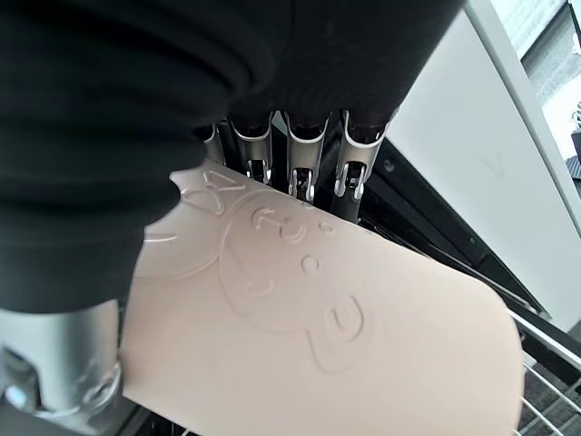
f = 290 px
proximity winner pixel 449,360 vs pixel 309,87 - pixel 309,87
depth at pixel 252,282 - 8.8 centimeters
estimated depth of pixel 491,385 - 8.7 centimeters
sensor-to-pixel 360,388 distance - 8.2 centimeters
